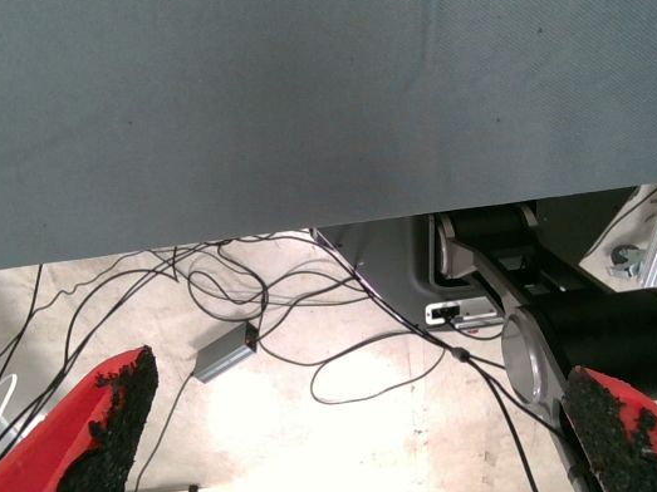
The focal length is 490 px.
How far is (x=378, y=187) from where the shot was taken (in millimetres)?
226

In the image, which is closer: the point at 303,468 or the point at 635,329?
the point at 635,329

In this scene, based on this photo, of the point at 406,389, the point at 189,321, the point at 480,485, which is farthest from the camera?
the point at 480,485

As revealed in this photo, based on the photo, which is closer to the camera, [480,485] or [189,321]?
[189,321]

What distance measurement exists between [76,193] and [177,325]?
118.4 cm

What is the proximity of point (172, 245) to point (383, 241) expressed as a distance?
683 mm

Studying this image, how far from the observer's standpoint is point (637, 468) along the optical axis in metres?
0.076

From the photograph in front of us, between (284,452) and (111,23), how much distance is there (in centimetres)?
168.5

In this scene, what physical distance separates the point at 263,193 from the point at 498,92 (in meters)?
0.110

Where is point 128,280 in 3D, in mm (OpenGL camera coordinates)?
(-511, -89, -1233)

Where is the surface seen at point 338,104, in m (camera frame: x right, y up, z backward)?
(0.004, 0.058, -0.204)

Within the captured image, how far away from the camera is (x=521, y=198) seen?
236 mm

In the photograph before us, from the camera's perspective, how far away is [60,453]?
0.067 m

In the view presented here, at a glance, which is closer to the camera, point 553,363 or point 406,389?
point 553,363

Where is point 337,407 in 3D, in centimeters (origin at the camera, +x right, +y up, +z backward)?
(2.8, -51.8, -155.4)

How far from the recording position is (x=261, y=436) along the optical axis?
63.22 inches

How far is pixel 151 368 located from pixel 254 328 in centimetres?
128.4

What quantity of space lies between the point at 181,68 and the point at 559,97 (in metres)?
0.157

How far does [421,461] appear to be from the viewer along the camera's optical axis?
5.710ft

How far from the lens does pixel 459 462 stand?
5.775 ft

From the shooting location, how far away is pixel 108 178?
21.3 cm

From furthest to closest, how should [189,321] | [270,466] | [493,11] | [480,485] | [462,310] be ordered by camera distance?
[480,485] > [270,466] > [189,321] > [462,310] > [493,11]

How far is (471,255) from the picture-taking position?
0.793 meters
